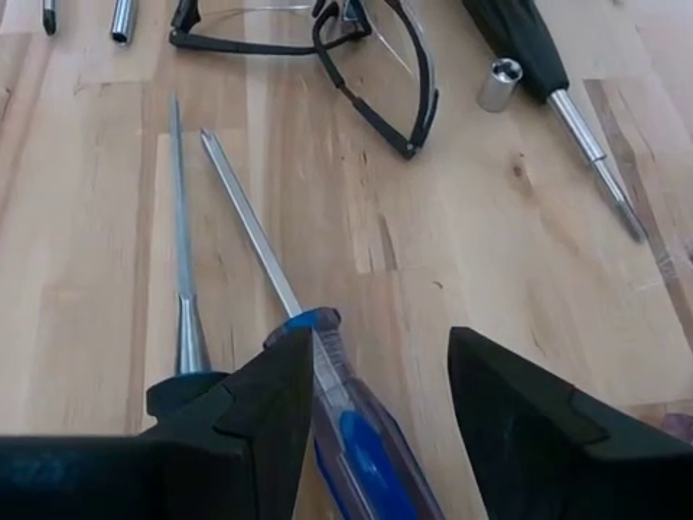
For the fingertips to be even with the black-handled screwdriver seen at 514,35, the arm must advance 16 cm.
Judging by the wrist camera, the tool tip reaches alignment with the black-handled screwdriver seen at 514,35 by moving up.
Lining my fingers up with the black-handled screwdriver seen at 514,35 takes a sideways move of 8 cm to the right.
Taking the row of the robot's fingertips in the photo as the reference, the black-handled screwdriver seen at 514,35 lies above it.
